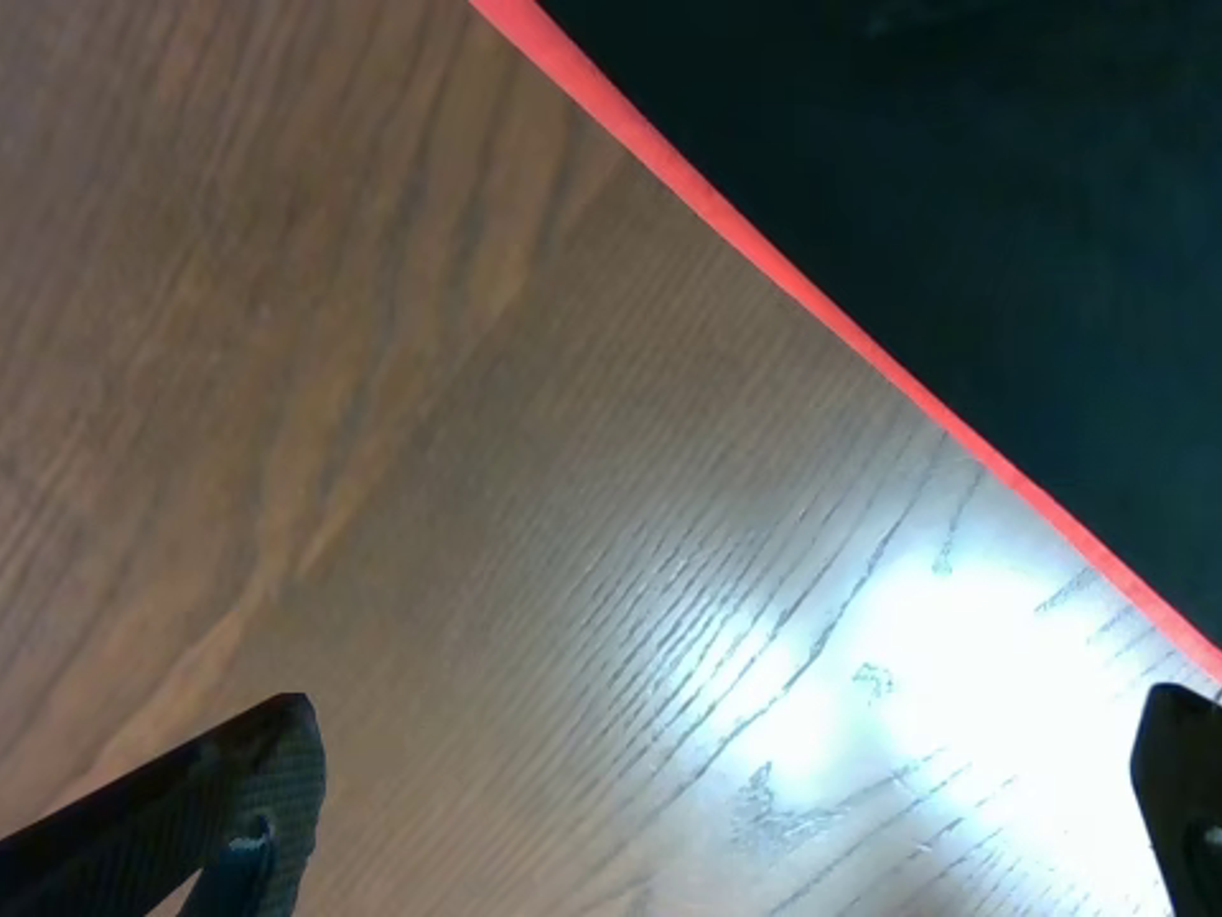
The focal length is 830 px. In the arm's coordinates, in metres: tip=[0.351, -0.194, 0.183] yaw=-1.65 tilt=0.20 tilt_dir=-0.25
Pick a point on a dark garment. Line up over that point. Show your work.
Dark garment: pixel (1167, 212)
Spot straight below the gripper: (703, 428)
Gap right in the image ≈ 0.147 m
Gap up in the image ≈ 0.073 m
Image right, in the arm's axes = (cos(yaw), sin(yaw)) = (cos(-1.65), sin(-1.65)) = (-0.079, -0.997)
Image up, in the arm's axes = (-sin(yaw), cos(yaw)) = (0.997, -0.079)
Move = gap right · image right + gap up · image up = 0.147 · (-0.079, -0.997) + 0.073 · (0.997, -0.079) = (0.061, -0.152) m
New position = tip + move = (0.351, -0.194) + (0.061, -0.152) = (0.412, -0.346) m
Length of the move = √(0.061² + (-0.152)²) = 0.164 m
Already lined up (within 0.02 m)? 0.164 ≥ 0.02, so no
